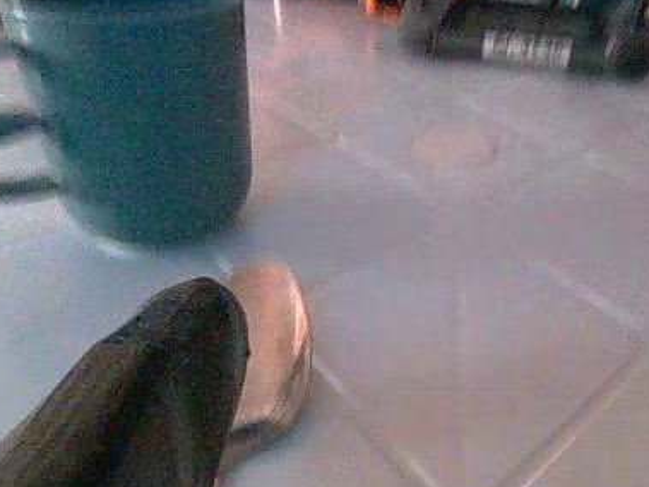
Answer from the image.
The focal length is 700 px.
From this vantage point, how far off is pixel (339, 352)?
A: 14.4in
B: 8.6in
B
Find the depth of pixel (468, 48).
A: 12.0in
B: 19.3in
C: 31.1in
B
Pixel (185, 86): how much farther than pixel (204, 412)?
A: 8.3in
B: 5.9in
B
Looking at this photo, what's the depth of pixel (149, 451)?
A: 2.8in
B: 1.3in
A
Along the viewing direction, how far away is pixel (209, 312)?
A: 7.2in
B: 3.6in
C: 5.1in
B
depth of pixel (494, 223)
A: 5.5in
B: 23.9in
C: 2.6in
D: 11.5in
D
